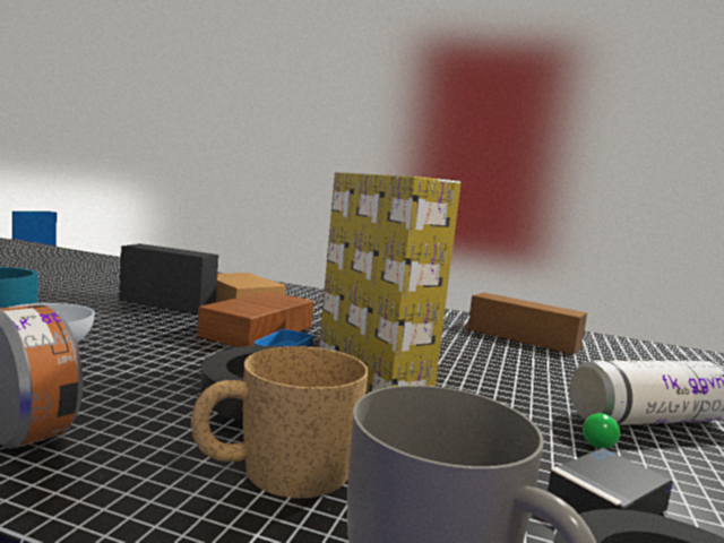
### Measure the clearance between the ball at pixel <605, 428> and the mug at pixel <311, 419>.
18.6 centimetres

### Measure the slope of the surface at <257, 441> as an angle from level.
85 deg

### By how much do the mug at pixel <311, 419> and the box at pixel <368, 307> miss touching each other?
8.7 centimetres

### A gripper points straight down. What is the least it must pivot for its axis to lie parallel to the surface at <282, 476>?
8 deg

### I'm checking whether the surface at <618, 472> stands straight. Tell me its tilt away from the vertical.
90 deg

